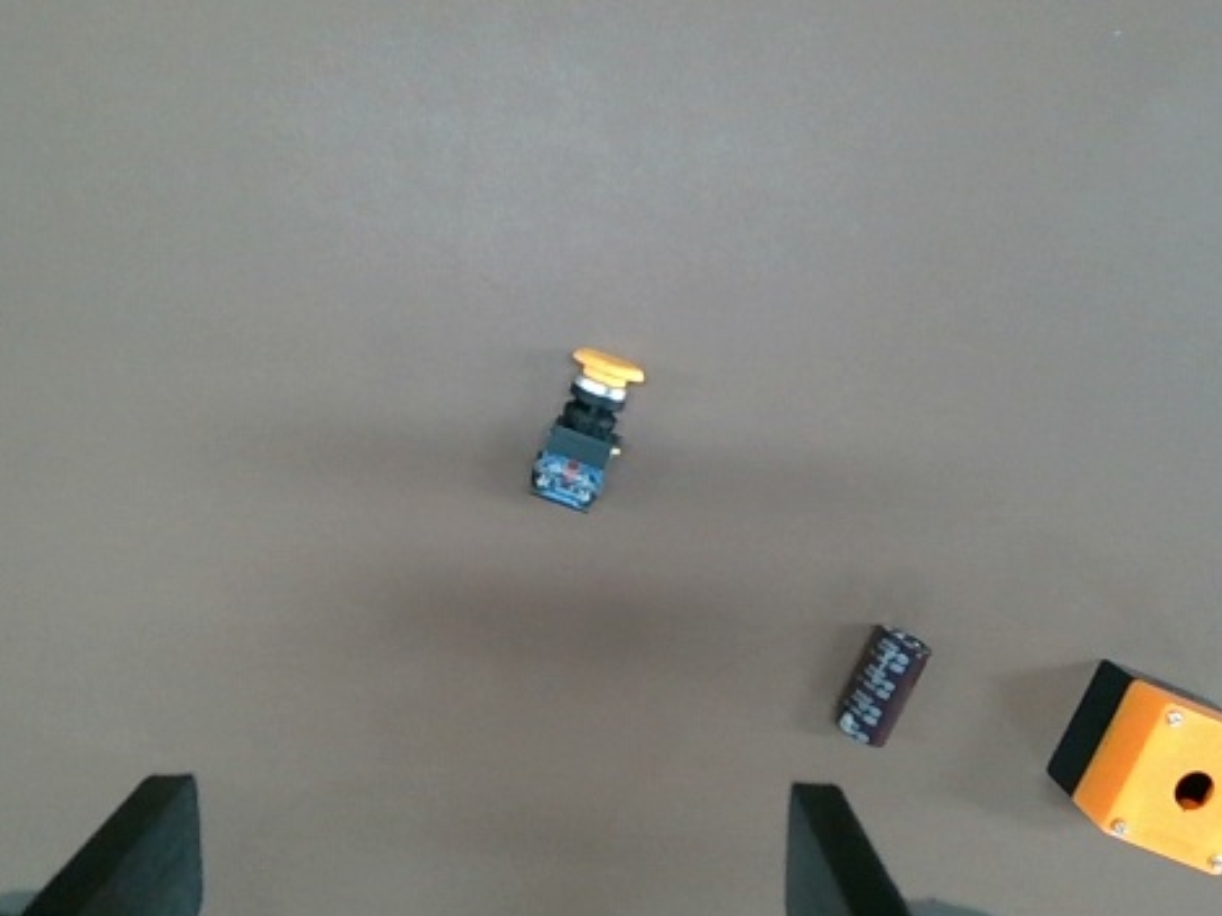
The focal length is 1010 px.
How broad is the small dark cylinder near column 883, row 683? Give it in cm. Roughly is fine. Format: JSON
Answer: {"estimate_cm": 3}
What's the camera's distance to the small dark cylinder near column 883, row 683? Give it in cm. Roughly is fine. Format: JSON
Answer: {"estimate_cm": 55}
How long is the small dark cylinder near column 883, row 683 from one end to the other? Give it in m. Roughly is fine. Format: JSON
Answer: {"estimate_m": 0.06}
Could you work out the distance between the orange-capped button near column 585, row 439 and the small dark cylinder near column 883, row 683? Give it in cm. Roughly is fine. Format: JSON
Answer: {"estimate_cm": 21}
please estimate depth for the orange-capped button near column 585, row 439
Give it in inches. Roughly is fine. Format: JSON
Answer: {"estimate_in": 20}
